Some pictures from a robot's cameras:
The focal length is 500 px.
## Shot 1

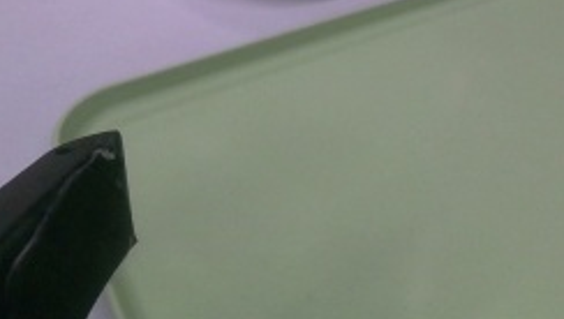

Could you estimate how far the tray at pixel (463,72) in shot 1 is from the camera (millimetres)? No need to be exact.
285 mm, roughly.
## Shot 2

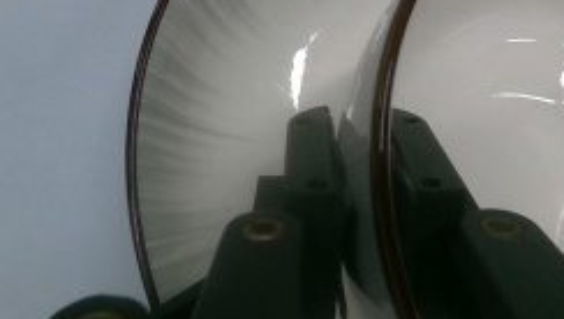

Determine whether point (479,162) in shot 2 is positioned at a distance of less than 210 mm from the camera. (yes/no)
yes
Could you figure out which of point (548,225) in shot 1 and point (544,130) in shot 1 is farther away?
My answer is point (544,130) in shot 1.
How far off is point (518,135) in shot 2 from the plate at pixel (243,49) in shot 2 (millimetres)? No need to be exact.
The distance is about 71 mm.
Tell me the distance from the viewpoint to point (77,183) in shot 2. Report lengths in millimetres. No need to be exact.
Roughly 129 mm.
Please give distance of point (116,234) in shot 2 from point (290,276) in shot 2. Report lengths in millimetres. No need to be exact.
roughly 80 mm
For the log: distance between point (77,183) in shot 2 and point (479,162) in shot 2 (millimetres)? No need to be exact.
Best guess: 101 mm.
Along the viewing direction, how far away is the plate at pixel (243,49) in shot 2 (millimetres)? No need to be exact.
About 127 mm.
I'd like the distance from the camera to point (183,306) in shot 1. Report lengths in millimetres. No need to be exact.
Approximately 189 mm.
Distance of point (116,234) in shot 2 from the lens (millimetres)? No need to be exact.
Close to 129 mm.
